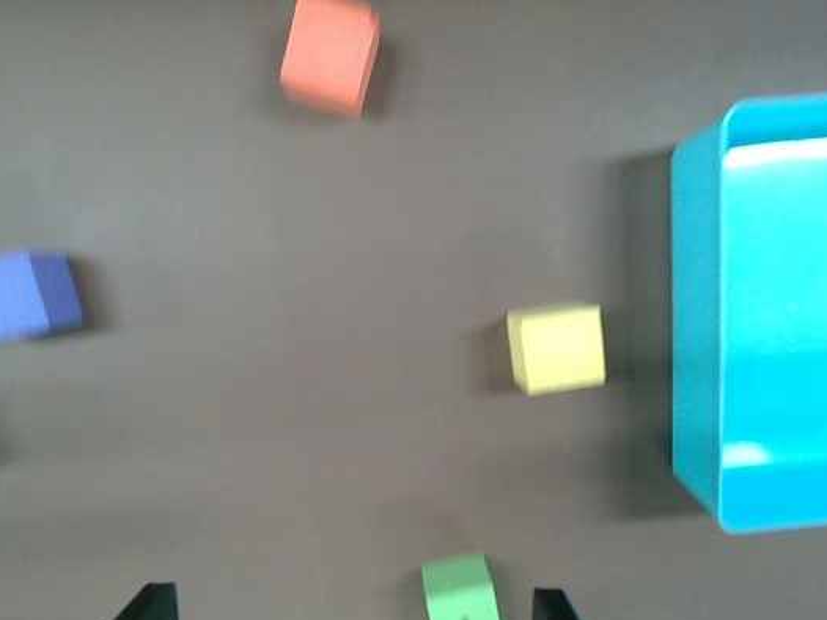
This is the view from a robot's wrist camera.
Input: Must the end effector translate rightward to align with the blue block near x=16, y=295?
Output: no
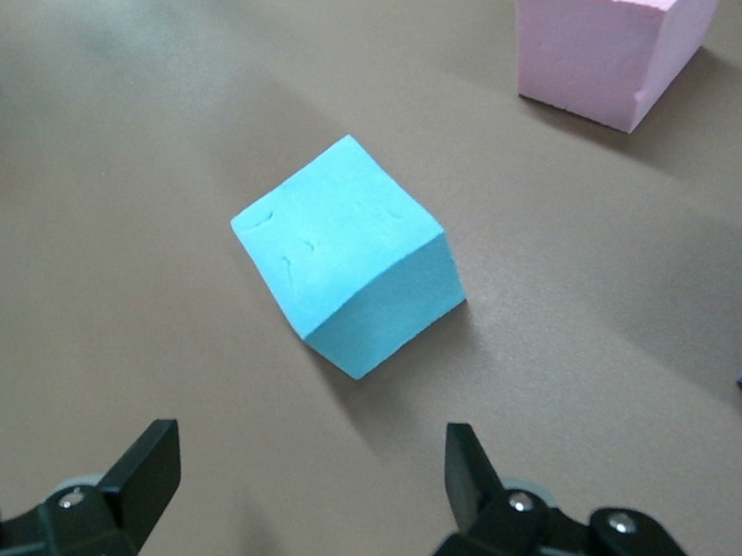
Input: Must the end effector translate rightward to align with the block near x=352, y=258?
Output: yes
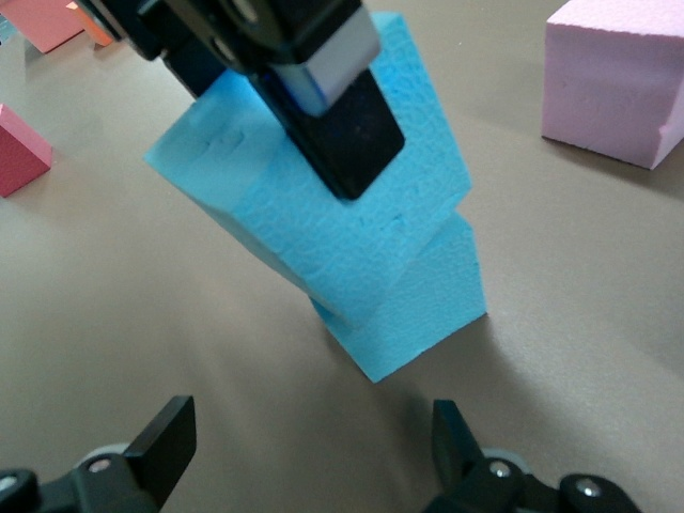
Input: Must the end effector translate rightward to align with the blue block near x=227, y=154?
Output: no
